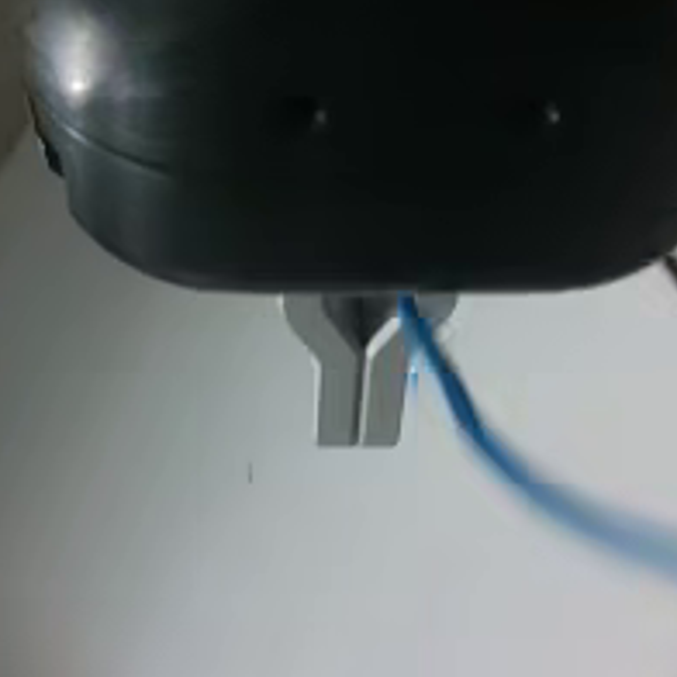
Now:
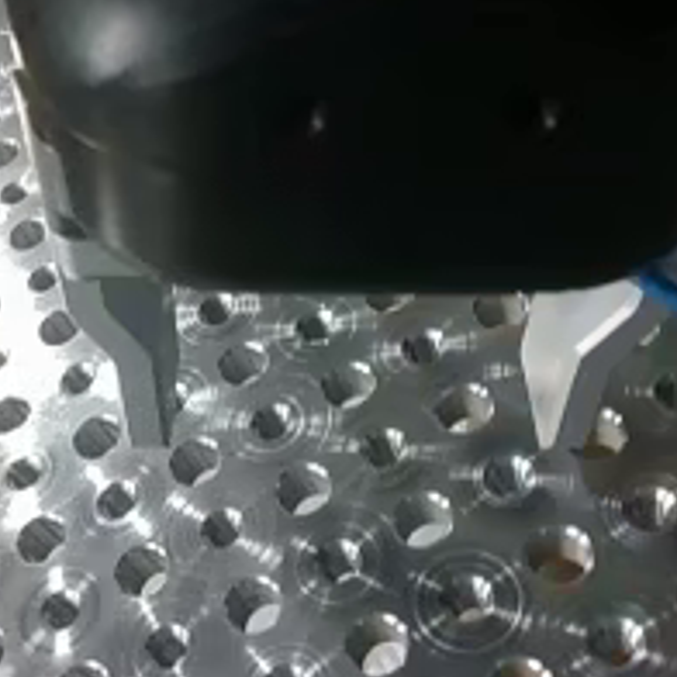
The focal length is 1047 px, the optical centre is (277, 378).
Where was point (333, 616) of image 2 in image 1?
out of view
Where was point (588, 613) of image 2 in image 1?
out of view
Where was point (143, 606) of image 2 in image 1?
out of view
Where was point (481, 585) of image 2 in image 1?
out of view
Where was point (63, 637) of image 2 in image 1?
out of view
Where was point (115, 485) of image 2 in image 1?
out of view
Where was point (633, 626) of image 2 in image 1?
out of view
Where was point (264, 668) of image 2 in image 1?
out of view
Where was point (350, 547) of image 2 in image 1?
out of view
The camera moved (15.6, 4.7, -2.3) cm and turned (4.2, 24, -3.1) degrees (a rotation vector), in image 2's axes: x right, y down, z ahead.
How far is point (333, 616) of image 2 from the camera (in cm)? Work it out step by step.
Same point in image 1: out of view, so can't triangulate
Estimated depth ~ 15.3 cm
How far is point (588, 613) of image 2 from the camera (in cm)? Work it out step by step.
Same point in image 1: out of view, so can't triangulate
Estimated depth ~ 14.3 cm
